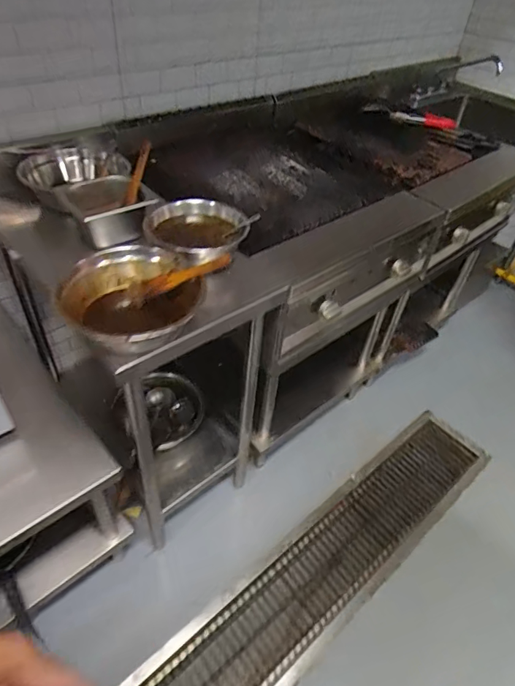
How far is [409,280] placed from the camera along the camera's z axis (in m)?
1.36

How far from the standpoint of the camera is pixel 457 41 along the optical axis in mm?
2221

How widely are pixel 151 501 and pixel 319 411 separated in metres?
0.60

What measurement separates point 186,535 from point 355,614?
55.6 cm

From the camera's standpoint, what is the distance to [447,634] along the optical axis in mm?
1184

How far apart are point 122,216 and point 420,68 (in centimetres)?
179.2

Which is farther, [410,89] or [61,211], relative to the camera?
[410,89]

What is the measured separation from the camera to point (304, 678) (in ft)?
3.71

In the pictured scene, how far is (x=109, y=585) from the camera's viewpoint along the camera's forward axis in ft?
4.63

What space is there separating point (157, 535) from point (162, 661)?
11.78 inches

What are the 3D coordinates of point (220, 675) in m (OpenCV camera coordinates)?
(-0.098, 0.879, 1.198)

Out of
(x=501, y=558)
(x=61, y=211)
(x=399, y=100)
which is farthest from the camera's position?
(x=399, y=100)

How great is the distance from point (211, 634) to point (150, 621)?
0.28m

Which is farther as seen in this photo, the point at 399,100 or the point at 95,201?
the point at 399,100

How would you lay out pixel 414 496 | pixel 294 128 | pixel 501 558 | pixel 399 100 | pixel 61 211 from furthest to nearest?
pixel 399 100
pixel 294 128
pixel 414 496
pixel 501 558
pixel 61 211

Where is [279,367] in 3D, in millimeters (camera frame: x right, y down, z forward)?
(55, 63, 1145)

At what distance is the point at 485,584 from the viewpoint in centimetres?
128.0

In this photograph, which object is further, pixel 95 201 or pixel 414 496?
pixel 414 496

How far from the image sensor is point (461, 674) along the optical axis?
3.634 ft

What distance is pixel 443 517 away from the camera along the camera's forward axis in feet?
4.75

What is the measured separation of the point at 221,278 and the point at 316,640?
98.5 centimetres

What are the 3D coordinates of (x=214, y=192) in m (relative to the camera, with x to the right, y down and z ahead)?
(-0.123, -0.435, 1.304)

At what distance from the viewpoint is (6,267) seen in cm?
115.1
